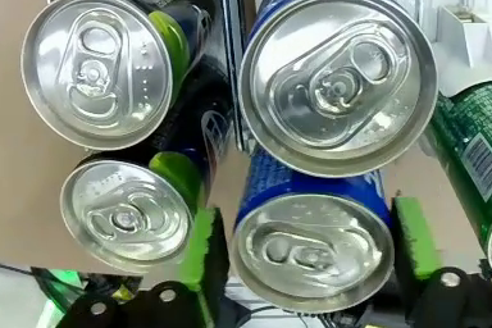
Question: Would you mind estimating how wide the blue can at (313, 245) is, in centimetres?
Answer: 4.7 centimetres

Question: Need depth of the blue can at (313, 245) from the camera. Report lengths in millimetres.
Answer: 128 millimetres

